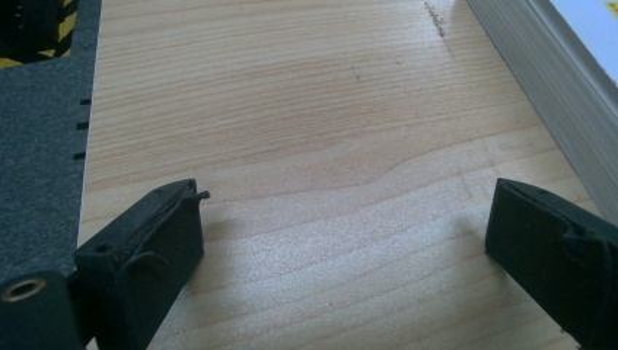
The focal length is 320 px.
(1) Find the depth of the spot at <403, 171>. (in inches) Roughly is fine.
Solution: 4 in
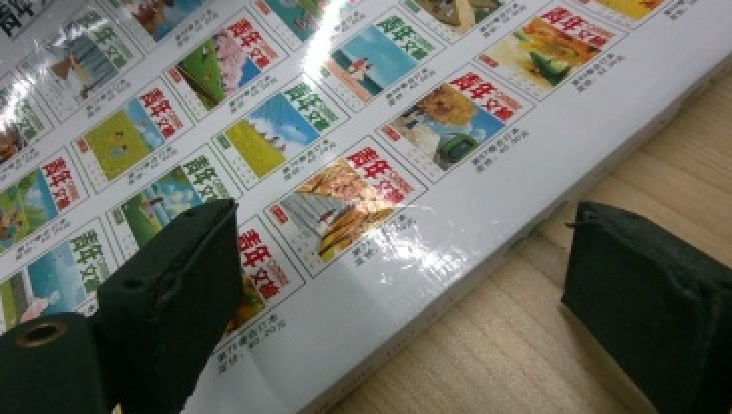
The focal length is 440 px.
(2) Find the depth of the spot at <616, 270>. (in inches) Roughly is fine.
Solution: 3 in
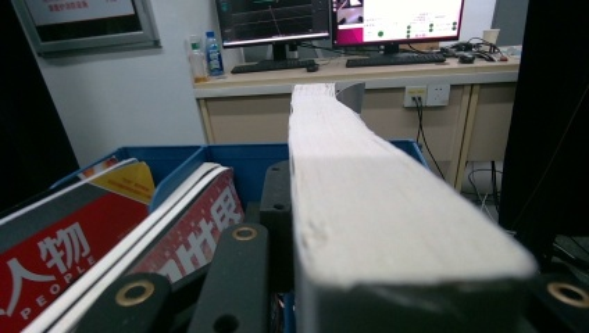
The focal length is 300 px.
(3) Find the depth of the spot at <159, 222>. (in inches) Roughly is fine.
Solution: 7 in
